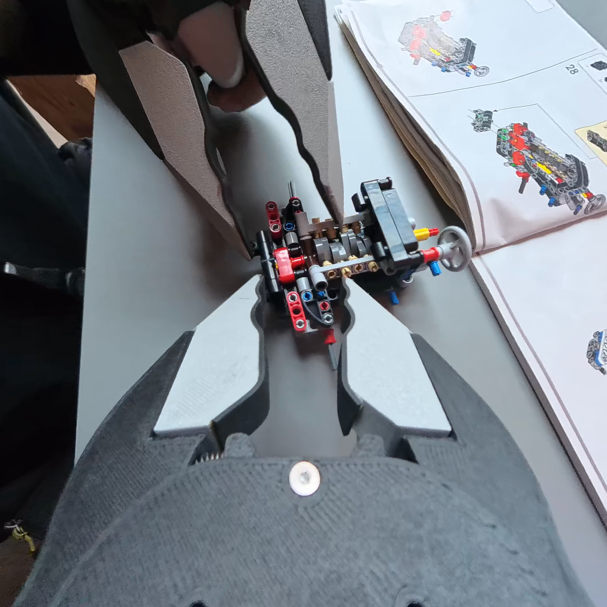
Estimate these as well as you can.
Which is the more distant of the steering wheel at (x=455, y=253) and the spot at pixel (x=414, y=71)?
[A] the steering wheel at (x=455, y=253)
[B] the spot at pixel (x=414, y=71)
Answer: B
